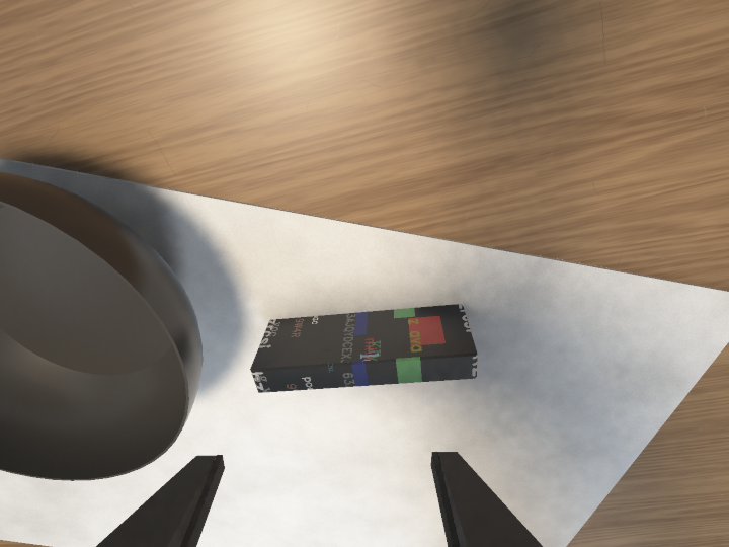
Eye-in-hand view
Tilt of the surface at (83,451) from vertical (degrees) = 10
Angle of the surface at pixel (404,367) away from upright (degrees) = 90
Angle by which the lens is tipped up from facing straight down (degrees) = 30
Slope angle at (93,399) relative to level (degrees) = 47
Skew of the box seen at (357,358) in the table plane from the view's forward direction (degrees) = 79
